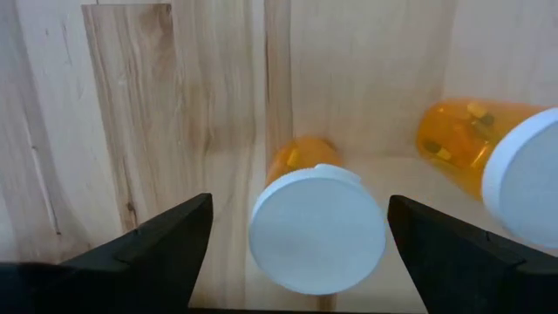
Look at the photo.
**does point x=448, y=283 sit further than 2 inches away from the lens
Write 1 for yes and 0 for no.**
1

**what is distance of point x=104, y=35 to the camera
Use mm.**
135 millimeters

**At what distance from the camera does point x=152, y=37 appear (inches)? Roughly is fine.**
5 inches

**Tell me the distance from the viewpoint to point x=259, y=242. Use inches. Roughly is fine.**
3 inches

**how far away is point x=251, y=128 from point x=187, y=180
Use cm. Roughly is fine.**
5 centimeters

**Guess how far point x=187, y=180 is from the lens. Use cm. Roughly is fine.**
16 centimeters

